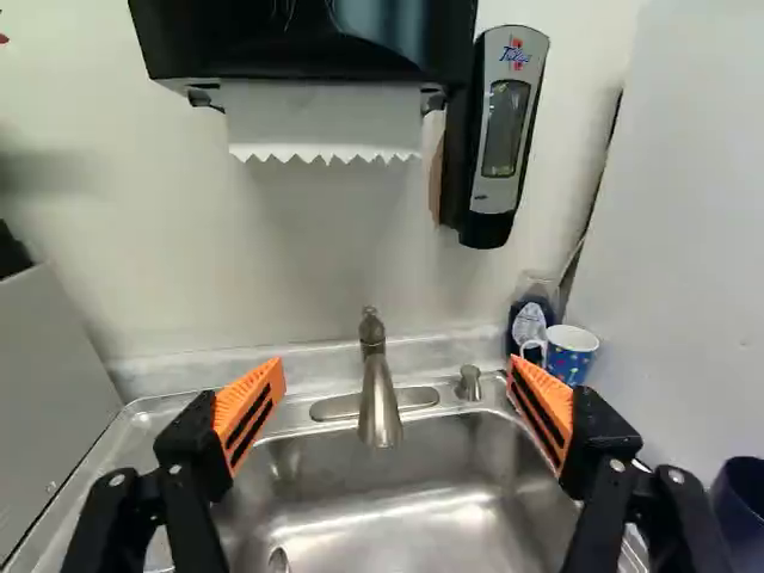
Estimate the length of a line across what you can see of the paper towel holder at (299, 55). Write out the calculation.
Real size: about 28.5 cm
Edges: (143, 55), (470, 55)
Size in the image = 470 - 143 = 327 px
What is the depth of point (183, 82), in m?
0.252
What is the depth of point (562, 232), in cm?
58.6
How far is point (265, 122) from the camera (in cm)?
28.3
